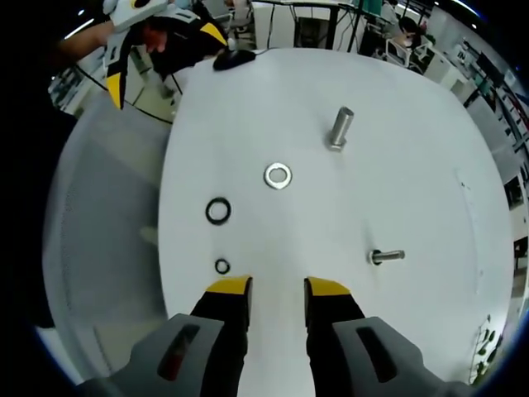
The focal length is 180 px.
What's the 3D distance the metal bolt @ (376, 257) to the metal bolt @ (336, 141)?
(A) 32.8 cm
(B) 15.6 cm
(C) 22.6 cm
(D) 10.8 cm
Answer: B
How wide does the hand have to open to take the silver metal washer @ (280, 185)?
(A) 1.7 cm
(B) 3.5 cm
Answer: B
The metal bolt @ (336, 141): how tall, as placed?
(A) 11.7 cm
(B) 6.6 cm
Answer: B
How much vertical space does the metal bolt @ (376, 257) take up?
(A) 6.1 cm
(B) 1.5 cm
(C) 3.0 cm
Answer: A
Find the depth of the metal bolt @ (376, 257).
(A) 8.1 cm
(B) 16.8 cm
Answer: B
